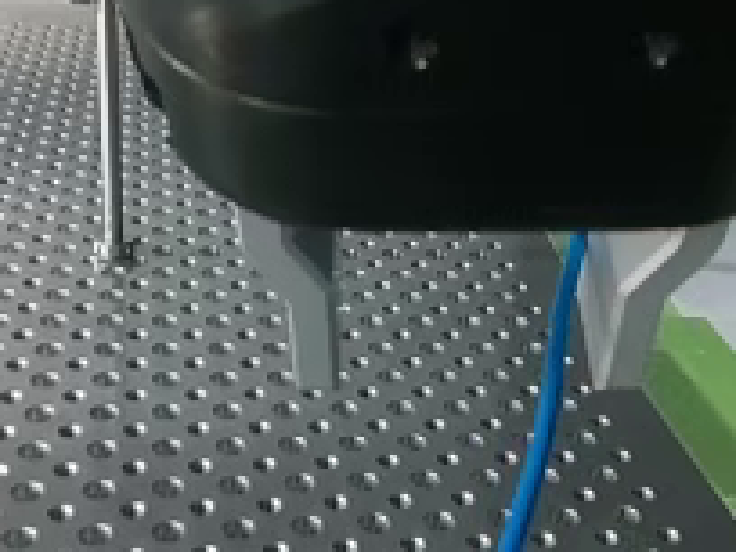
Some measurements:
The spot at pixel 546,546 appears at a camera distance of three hundred twenty-five millimetres.
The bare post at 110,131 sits four hundred thirty-eight millimetres from the camera.
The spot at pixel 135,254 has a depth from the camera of four hundred sixty-two millimetres.
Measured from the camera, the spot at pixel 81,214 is four hundred ninety millimetres away.
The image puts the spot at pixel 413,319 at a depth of four hundred thirty-five millimetres.
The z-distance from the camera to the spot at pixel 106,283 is four hundred thirty-six millimetres.
